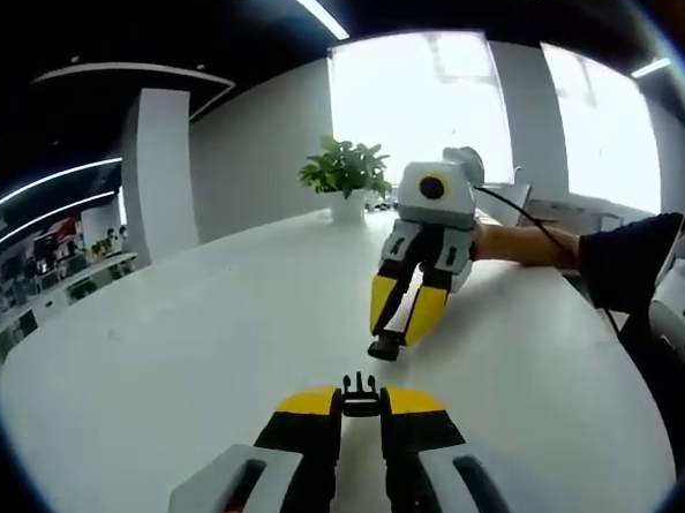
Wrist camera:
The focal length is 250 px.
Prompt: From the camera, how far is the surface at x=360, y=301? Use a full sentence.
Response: The surface at x=360, y=301 sits 0.27m from the camera.

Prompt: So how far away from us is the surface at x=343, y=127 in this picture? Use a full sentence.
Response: The camera sees the surface at x=343, y=127 at a depth of 2.19m.

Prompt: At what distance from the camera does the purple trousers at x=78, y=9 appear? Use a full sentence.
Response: No purple trousers in view, so I can't say.

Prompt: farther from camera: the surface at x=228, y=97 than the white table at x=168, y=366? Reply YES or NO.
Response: YES.

